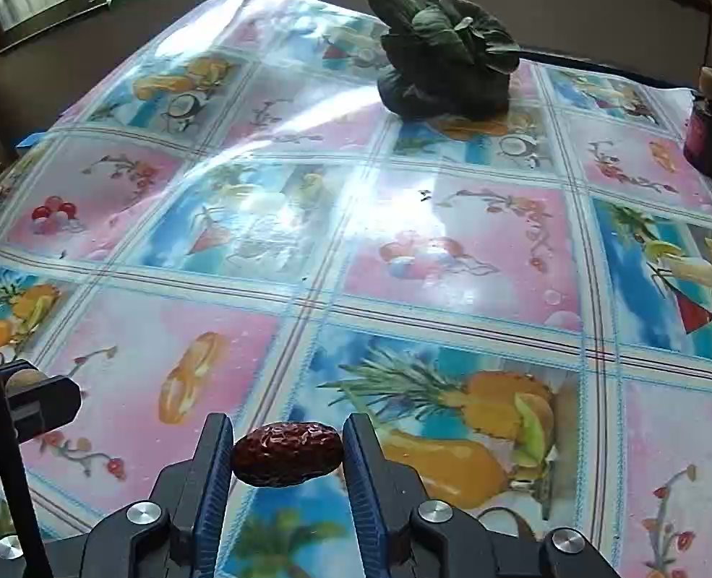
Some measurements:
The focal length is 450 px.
1. Can you measure the spot at x=183, y=159 to the tablecloth seen at x=457, y=251? No need to be exact. Say it as you would aloud.
Twenty-four centimetres.
2. From where this photo was taken, how far away is the tablecloth seen at x=457, y=251? No need to be exact. Say it as you would aloud.
Twenty-five centimetres.
3. The spot at x=183, y=159 farther than the wrinkled red date seen at x=287, y=453 by? No need to be exact. Say it as you would aloud.
Twenty-four centimetres.
4. Is the spot at x=601, y=90 less than 100 centimetres out from the lens?
Yes.
5. Estimate the camera's range to the spot at x=217, y=139. No need to be exact. Say it as you would aloud.
Thirty-seven centimetres.
6. distance camera the spot at x=546, y=206
No need to be exact. Say it as you would aloud.
Twenty-seven centimetres.
7. What distance separates the spot at x=586, y=142 from the camera? No need to be exact. Say it as you would aloud.
Thirty-three centimetres.
